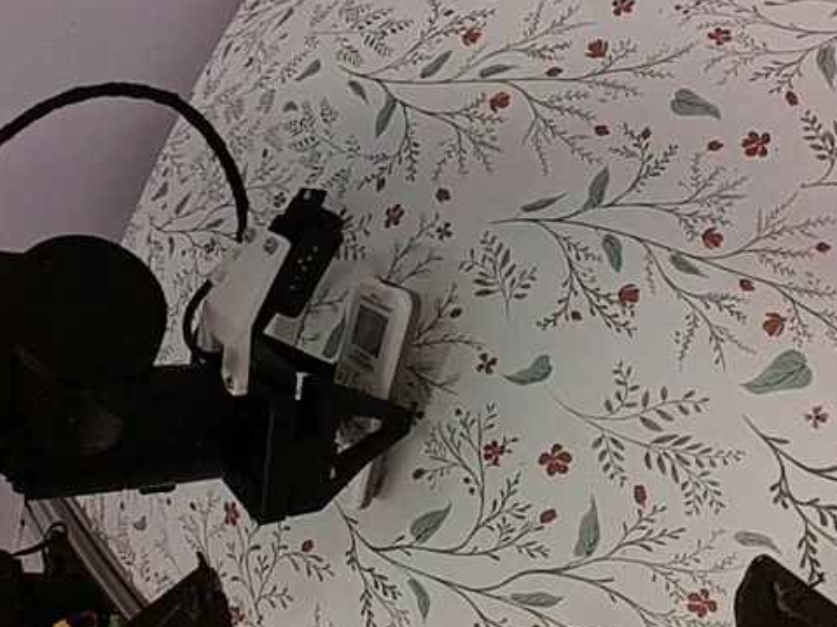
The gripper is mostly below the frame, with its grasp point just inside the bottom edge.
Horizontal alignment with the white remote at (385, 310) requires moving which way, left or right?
left
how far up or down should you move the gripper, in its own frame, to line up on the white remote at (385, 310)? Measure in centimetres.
down by 6
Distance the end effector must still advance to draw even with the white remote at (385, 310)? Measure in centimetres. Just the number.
23
